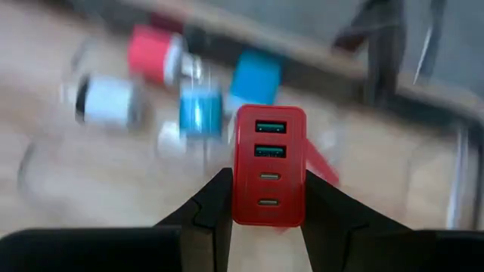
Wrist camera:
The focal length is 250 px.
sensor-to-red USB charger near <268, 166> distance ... 9.0cm
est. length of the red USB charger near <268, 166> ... 4.4cm
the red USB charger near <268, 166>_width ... 2.6cm
